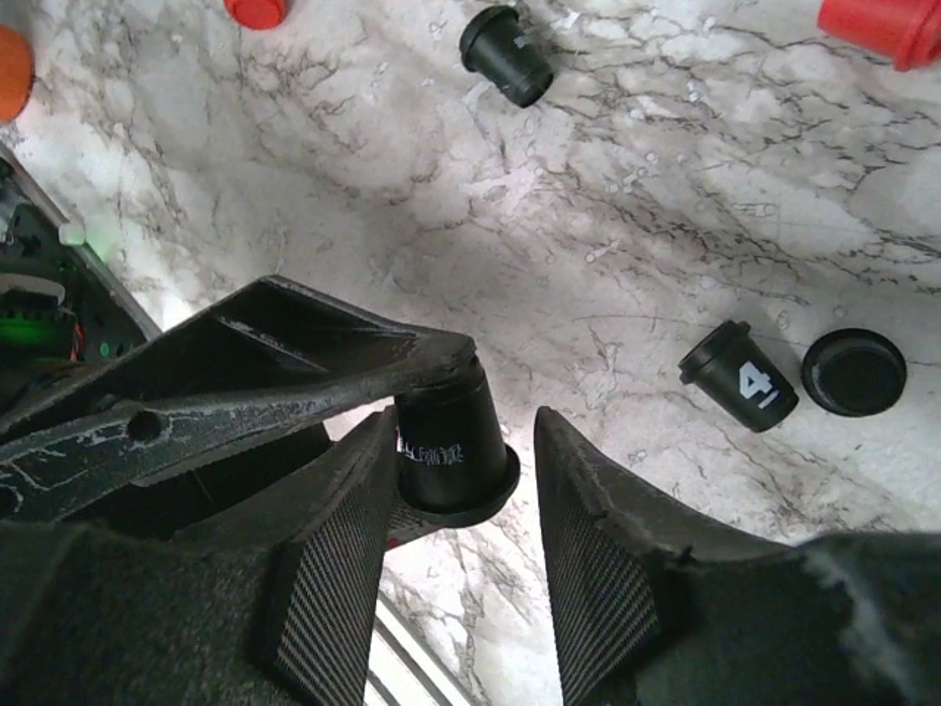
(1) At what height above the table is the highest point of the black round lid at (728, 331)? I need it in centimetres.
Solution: approximately 3.2 cm
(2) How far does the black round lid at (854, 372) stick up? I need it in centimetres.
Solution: approximately 4.3 cm
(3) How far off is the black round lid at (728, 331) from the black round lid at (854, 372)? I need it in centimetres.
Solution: approximately 4.8 cm
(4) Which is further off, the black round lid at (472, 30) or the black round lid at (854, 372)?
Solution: the black round lid at (472, 30)
